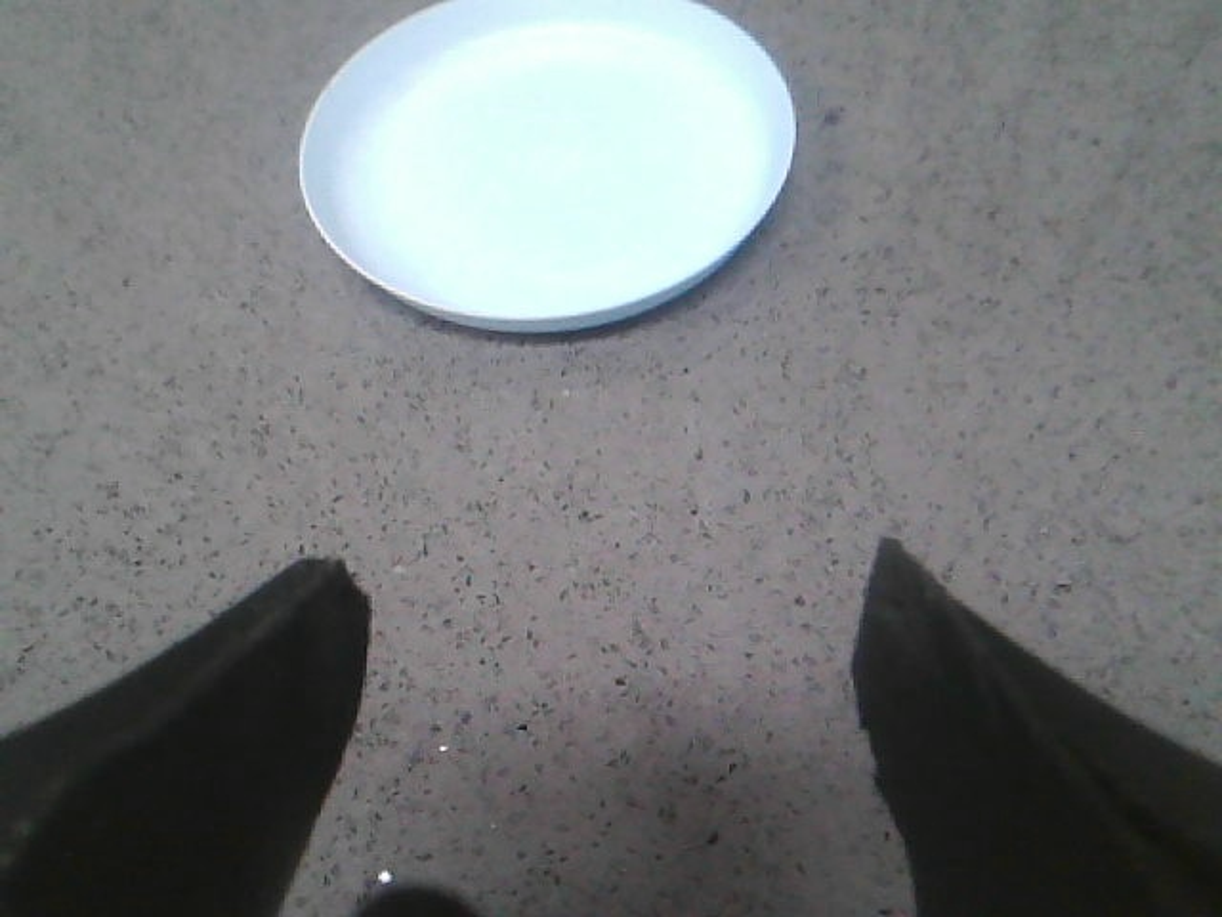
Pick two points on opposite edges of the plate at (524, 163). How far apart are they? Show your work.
Real span ≈ 17.9 cm
Edge pixels: (300, 166), (789, 166)
Apparent span = 789 - 300 = 489 px
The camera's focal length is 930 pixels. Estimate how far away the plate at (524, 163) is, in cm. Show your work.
Depth = focal length * real span / apparent span = 930 * 17.9 / 489 = 34.0 cm
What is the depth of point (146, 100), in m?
0.404
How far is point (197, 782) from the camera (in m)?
0.079
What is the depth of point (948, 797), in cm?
8.9
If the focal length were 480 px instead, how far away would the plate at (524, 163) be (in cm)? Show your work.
Depth = focal length * real span / apparent span = 480 * 17.9 / 489 = 17.6 cm
